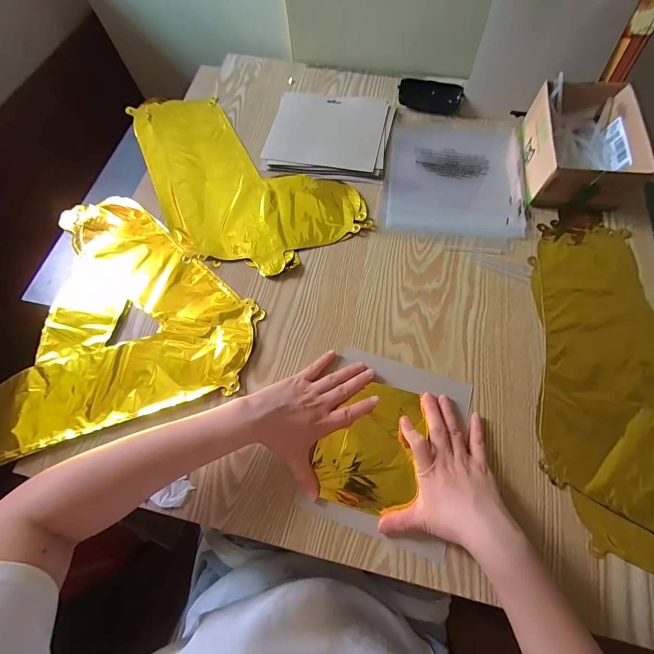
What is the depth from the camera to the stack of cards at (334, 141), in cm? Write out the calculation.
Edge pixels: (267, 135), (388, 135)
Physical span across the line of sight: about 20.7 cm
Span in pixels = 388 - 267 = 121 px
Focal length: about 320 px
Distance = focal length * physical span / span in pixels = 320 * 20.7 / 121 = 54.7 cm
